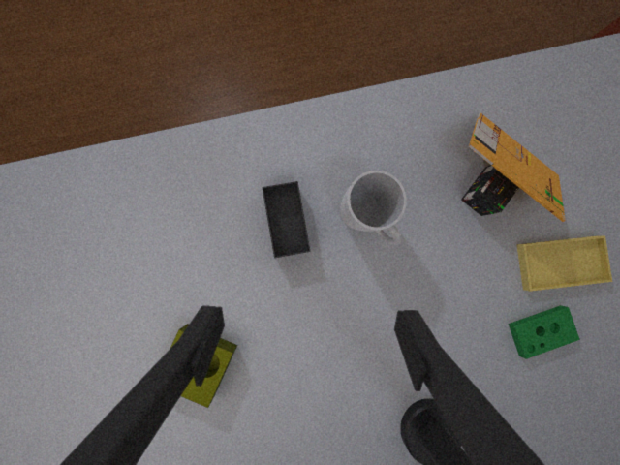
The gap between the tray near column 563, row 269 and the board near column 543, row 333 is 32 mm.
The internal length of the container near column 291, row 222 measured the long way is 102 mm.
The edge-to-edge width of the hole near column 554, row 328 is 17 mm.
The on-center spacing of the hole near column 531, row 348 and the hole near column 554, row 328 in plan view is 51 mm.
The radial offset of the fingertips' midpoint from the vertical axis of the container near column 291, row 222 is 75 mm.
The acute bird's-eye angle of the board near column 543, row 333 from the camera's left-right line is 17°.
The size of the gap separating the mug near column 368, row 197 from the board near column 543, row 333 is 239 mm.
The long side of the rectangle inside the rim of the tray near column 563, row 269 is 132 mm.
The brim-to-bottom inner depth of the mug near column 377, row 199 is 90 mm.
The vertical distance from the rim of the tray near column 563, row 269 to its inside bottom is 10 mm.
